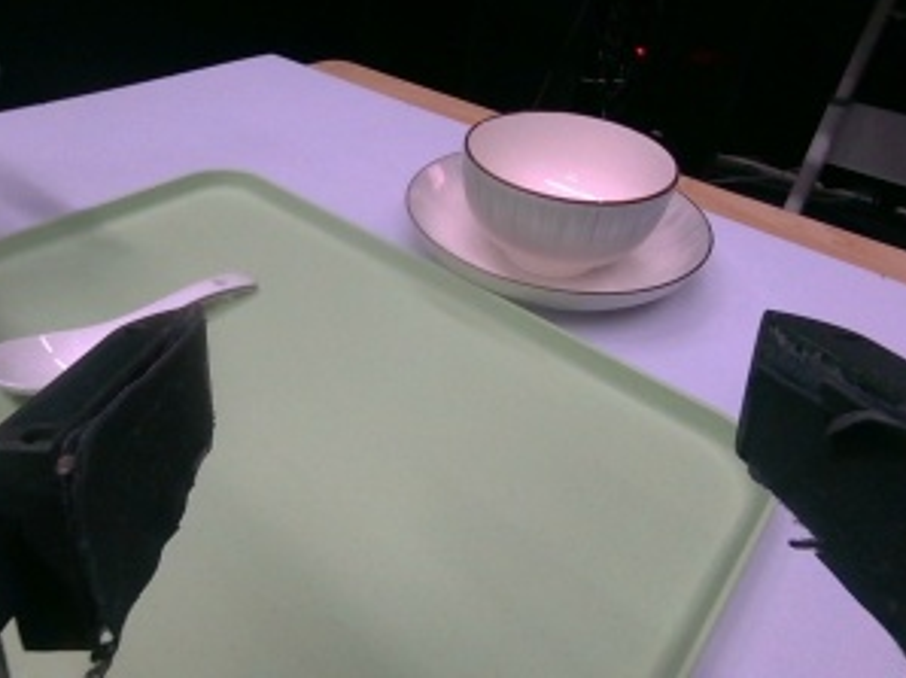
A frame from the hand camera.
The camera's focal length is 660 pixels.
Operator: If a marble started at the white dark-rimmed plate at pixel <664, 262> and rolled straight toward the left edge of the photo, would it cross the photo's centre line?
Robot: yes
Operator: If I add a logo on one half, which half keeps it off the part of the white dark-rimmed plate at pixel <664, 262>, left or right?
Robot: left
